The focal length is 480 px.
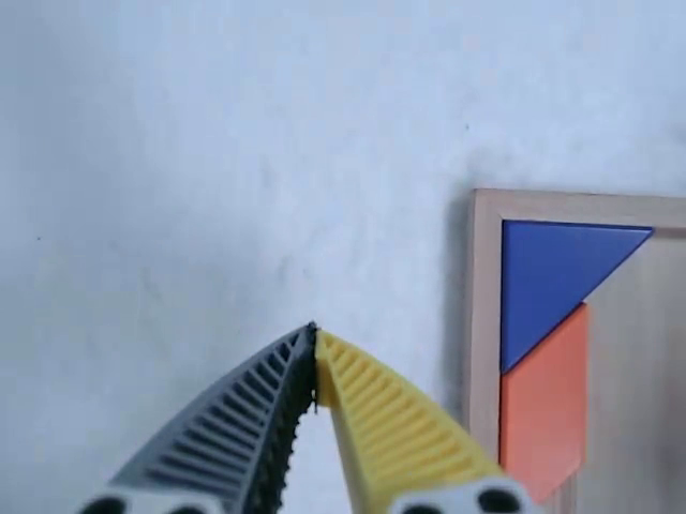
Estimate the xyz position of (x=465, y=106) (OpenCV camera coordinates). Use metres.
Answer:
(0.041, -0.051, 0.163)

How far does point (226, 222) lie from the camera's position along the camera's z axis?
159 millimetres

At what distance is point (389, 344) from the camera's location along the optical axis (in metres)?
0.155

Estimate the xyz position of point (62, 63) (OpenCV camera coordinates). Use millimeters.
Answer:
(-95, -66, 164)

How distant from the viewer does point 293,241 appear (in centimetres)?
15.8

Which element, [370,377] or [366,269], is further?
[366,269]

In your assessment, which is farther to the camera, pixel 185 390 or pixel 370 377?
pixel 185 390

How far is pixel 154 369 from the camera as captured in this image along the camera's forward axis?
0.508 ft

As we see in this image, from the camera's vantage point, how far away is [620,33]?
16.5 centimetres

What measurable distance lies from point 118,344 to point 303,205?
7.4 cm

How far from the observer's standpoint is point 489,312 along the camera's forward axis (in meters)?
0.151

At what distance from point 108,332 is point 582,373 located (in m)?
0.148

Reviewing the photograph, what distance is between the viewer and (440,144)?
0.162 metres

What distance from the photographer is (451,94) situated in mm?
163

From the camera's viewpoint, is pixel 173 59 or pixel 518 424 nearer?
pixel 518 424

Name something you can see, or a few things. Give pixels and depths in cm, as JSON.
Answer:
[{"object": "tray", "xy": [485, 322], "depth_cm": 15.1}]

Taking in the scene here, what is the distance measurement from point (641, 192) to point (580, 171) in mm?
21

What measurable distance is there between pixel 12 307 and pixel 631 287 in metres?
0.200
